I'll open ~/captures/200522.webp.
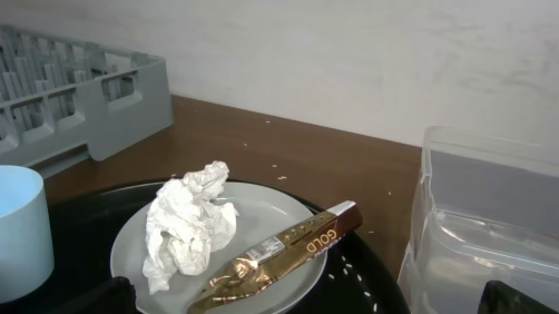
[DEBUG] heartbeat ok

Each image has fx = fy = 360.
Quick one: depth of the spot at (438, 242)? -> Around 26.2 centimetres.
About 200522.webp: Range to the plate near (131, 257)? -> Around 31.9 centimetres.
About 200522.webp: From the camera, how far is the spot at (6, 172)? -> Around 29.1 centimetres.
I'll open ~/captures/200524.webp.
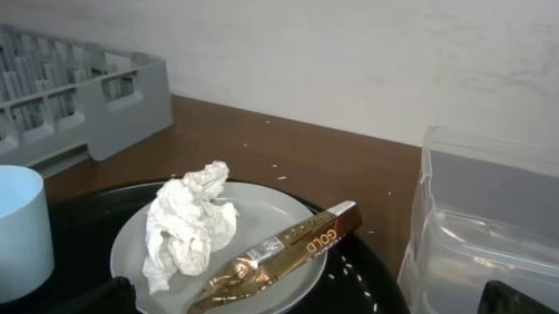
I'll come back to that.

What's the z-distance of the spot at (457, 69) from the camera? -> Around 53.4 centimetres.
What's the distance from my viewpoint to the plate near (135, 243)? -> Around 33.2 centimetres.
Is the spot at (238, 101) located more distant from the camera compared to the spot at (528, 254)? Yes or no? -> Yes.
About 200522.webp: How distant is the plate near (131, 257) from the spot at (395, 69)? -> Around 45.9 centimetres.
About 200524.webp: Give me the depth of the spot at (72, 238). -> Around 35.2 centimetres.
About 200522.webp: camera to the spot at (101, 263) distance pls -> Around 32.7 centimetres.
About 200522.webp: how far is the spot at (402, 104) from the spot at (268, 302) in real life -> Around 41.2 centimetres.
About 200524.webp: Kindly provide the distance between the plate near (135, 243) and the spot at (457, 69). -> Around 49.5 centimetres.
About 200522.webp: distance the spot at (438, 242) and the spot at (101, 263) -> Around 28.5 centimetres.
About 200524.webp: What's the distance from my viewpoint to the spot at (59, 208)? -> Around 36.4 centimetres.
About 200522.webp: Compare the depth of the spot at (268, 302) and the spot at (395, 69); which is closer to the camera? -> The spot at (268, 302).
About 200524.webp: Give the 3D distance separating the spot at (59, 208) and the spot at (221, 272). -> Around 18.4 centimetres.
